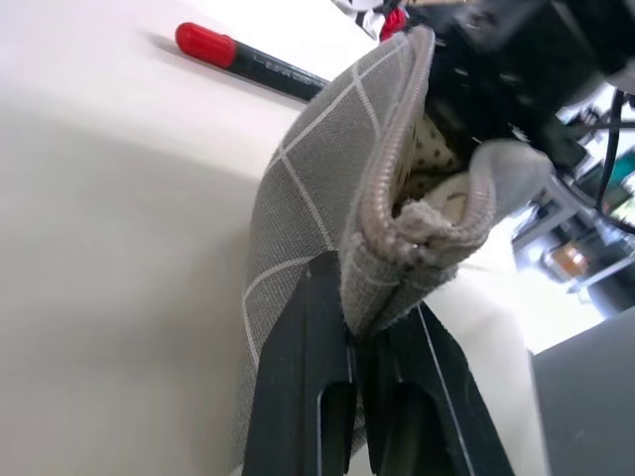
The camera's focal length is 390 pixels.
the grey plaid pouch at (x=317, y=207) z distance from camera = 11.0 centimetres
straight-line distance point (x=379, y=332) to the grey plaid pouch at (x=317, y=207) = 5.2 centimetres
distance camera to point (x=141, y=298) = 11.6 centimetres
point (x=333, y=320) depth (from camera) = 6.5 centimetres
farther from viewpoint point (x=259, y=281) vs point (x=179, y=221) = point (x=179, y=221)
point (x=150, y=255) distance to camera = 12.7 centimetres
depth offset point (x=363, y=77) relative to point (x=379, y=332) = 4.5 centimetres
